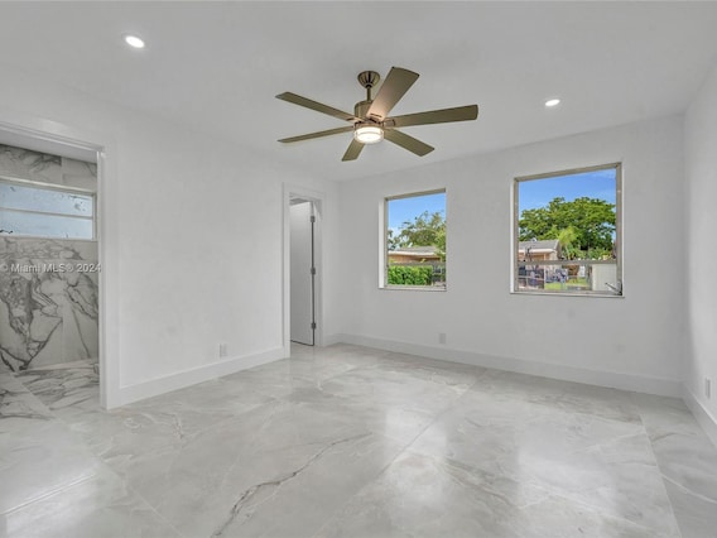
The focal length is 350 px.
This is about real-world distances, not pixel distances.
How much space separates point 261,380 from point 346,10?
133 inches

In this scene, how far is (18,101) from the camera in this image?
2.49 meters

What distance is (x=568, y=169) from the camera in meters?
4.02

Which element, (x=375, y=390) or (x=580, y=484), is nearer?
(x=580, y=484)

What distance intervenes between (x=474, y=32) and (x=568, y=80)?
1077mm

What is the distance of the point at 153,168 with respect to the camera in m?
3.32

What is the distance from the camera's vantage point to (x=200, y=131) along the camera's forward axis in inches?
146

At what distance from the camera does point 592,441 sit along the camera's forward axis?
8.49ft

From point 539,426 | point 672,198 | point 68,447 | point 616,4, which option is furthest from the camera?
point 672,198

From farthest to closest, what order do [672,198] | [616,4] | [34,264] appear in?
[34,264] → [672,198] → [616,4]

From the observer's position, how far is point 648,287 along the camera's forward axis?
11.8ft

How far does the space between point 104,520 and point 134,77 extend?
2894 millimetres

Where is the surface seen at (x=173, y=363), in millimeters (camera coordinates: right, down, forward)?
(-1881, 953, 3493)

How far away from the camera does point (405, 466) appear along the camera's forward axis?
2.21 metres

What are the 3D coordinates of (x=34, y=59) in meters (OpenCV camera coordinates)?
(-2.28, -1.47, 2.38)

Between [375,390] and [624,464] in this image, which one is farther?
[375,390]

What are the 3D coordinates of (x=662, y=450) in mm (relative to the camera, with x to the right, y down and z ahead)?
(2051, 1229, 2488)

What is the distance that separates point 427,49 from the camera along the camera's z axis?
7.67 ft

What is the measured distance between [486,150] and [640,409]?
121 inches

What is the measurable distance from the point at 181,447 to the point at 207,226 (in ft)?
7.42

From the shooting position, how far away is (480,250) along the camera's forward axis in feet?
14.9

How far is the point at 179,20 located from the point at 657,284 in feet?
14.9

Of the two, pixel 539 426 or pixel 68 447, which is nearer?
pixel 68 447
